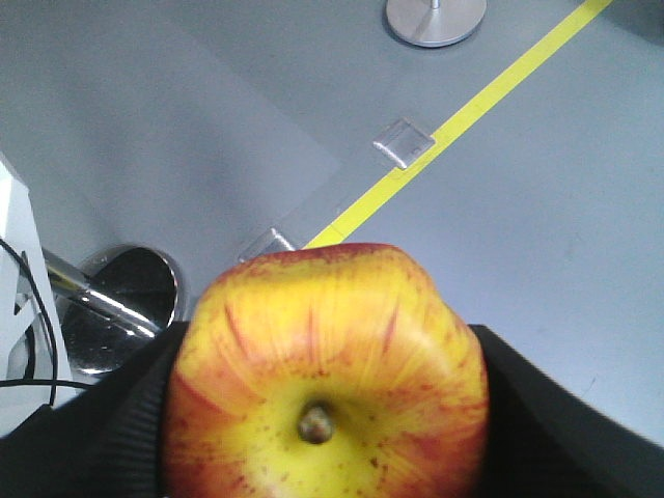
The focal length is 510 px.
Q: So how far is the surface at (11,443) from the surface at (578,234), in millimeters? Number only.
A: 1218
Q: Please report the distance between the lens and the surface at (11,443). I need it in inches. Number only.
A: 3.0
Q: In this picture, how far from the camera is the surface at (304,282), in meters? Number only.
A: 0.102
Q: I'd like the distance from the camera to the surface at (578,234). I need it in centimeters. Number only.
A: 114.4
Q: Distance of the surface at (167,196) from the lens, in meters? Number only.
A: 1.330
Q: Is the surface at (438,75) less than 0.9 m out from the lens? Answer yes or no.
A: no
